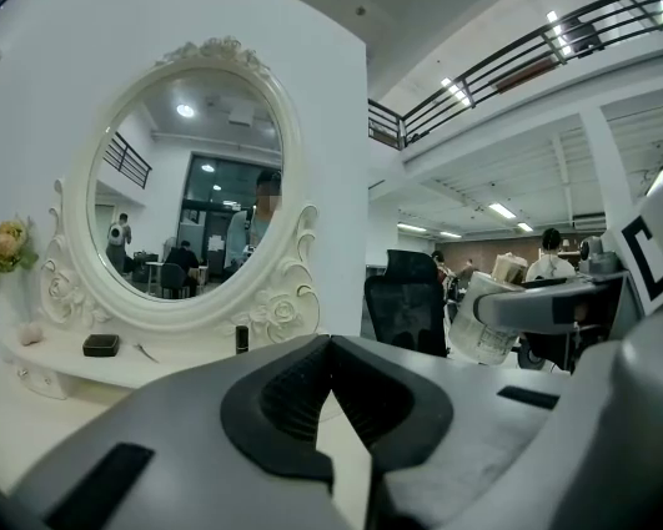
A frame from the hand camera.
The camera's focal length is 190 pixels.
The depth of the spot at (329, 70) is 41.9 cm.
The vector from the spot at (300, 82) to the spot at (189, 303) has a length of 60.8 cm.
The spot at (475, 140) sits 155.2 cm from the camera.
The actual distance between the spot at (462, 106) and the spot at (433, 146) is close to 85.7 cm.
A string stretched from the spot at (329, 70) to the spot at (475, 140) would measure 213.5 cm.
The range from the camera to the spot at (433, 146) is 202.3 cm.
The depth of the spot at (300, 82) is 37.8 cm.
